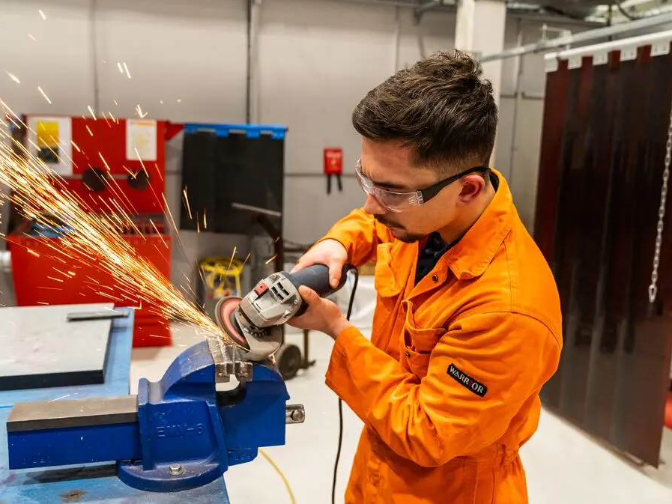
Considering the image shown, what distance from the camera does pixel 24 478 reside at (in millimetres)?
1208

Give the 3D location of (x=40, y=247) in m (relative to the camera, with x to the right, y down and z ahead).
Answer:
(-1.98, -0.03, 3.84)

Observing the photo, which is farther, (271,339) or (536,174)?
(536,174)

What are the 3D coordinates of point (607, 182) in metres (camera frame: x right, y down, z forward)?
(1.49, -0.38, 3.24)

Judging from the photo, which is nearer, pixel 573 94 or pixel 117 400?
pixel 117 400

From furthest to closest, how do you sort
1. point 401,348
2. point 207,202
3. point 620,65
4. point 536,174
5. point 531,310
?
1. point 536,174
2. point 207,202
3. point 620,65
4. point 401,348
5. point 531,310

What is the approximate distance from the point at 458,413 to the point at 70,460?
80cm

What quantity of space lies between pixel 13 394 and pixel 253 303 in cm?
86

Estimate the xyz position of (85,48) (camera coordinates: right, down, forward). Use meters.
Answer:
(-1.94, -1.58, 4.44)

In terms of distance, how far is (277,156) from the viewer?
4.60m

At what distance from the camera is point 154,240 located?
4.04m

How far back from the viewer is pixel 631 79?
10.1ft

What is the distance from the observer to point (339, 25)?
5063 millimetres

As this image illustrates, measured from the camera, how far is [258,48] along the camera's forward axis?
4.87 m

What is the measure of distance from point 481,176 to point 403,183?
0.54ft

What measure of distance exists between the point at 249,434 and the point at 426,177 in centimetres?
69

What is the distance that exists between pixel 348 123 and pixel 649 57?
2712 mm

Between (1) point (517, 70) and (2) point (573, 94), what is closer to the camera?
(2) point (573, 94)

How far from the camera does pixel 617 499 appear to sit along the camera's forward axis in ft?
9.41

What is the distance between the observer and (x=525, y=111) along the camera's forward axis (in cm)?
566

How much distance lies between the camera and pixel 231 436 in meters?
1.28

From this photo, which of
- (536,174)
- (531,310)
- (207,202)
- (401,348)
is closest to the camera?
(531,310)

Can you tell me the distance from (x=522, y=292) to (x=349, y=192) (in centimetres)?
429
